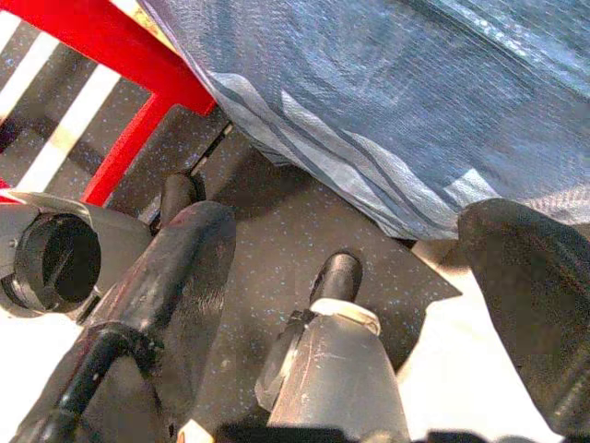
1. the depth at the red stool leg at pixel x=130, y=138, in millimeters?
535
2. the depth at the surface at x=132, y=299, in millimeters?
61
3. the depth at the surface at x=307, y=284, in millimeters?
647
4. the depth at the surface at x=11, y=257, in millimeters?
278
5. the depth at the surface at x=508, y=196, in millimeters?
215
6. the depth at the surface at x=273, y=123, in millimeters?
315
